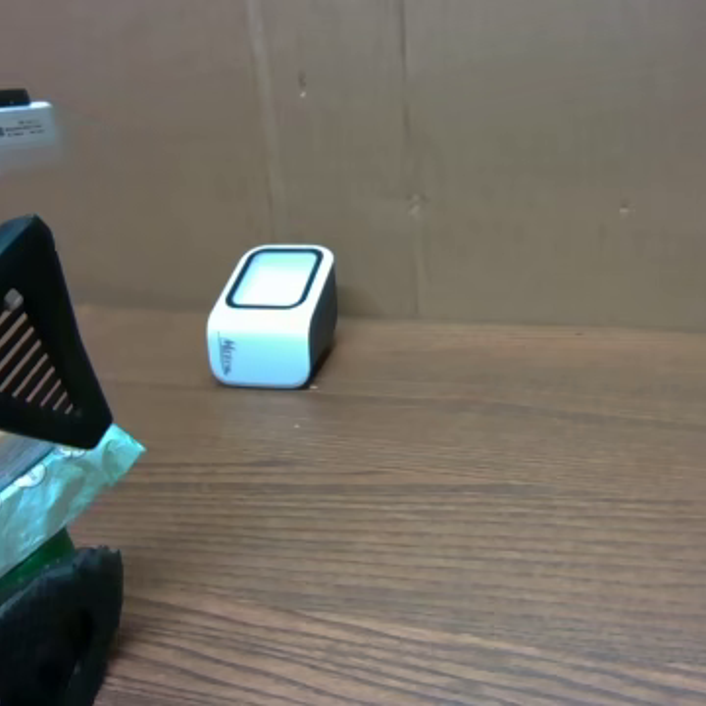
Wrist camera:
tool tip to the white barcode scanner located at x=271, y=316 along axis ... 405 mm
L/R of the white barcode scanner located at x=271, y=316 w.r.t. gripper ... left
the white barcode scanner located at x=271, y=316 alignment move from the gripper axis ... left 127 mm, down 117 mm
